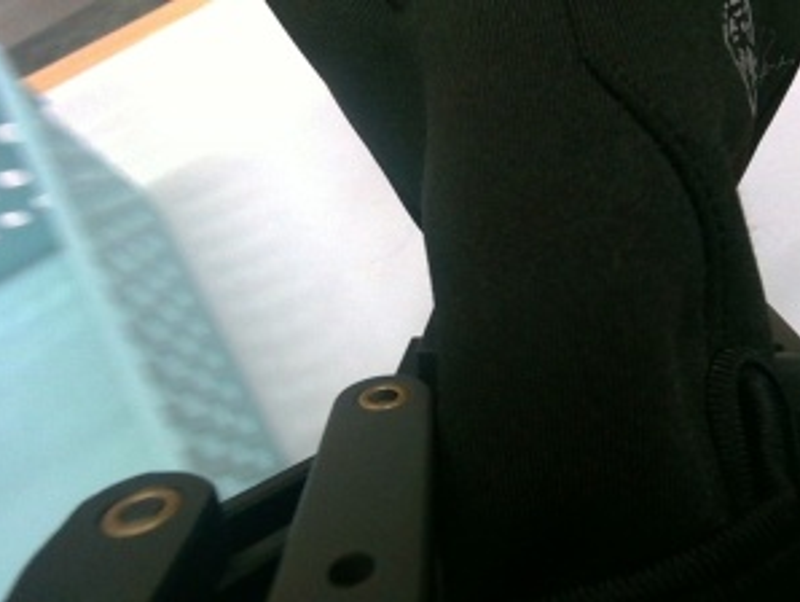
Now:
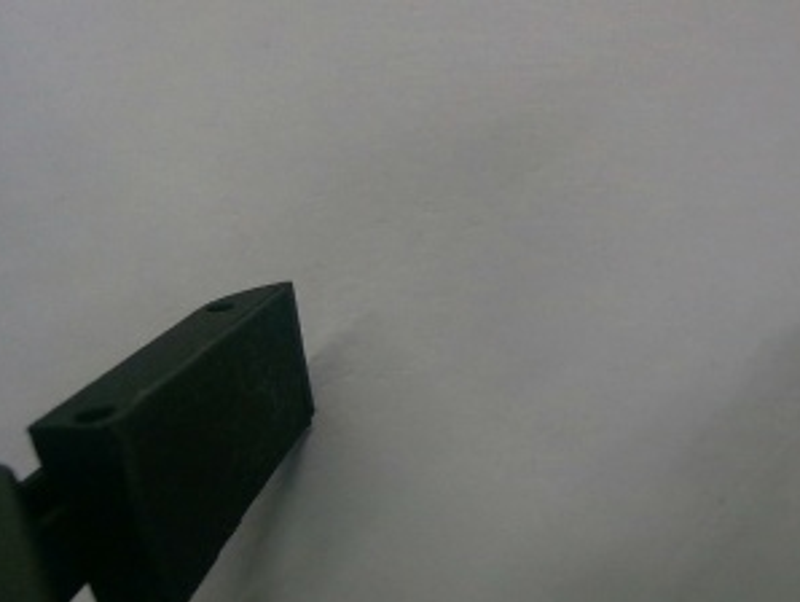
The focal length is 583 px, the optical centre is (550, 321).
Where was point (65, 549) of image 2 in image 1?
on the gripper
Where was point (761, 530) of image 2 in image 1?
out of view
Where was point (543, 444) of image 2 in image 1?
out of view
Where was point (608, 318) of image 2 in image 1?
out of view
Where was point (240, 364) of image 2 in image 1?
on the gripper
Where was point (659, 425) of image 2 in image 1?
out of view
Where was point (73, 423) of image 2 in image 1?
on the gripper
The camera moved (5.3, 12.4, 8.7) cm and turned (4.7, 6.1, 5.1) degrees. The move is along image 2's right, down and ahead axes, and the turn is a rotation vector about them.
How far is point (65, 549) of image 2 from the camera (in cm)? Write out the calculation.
Match in image 1: it moves with the camera, so can't triangulate
Estimated depth: about 5.4 cm
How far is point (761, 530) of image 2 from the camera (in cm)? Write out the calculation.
Match in image 1: out of view, so can't triangulate
Estimated depth: about 9.1 cm
